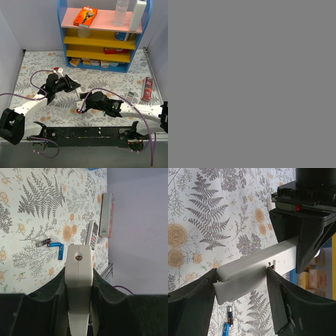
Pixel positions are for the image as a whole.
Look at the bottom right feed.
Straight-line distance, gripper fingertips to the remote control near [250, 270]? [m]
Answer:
approx. 0.018 m
